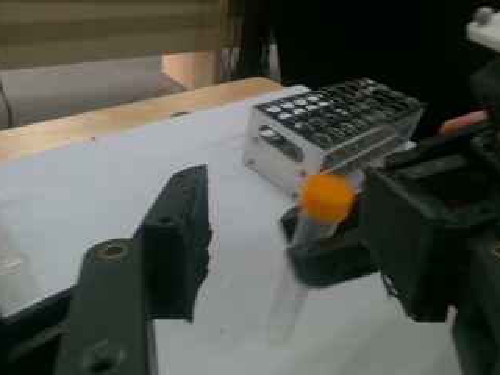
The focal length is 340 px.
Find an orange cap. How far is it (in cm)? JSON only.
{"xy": [328, 192], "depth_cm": 14.8}
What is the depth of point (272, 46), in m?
1.568
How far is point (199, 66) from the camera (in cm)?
197.3
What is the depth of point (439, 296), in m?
0.077
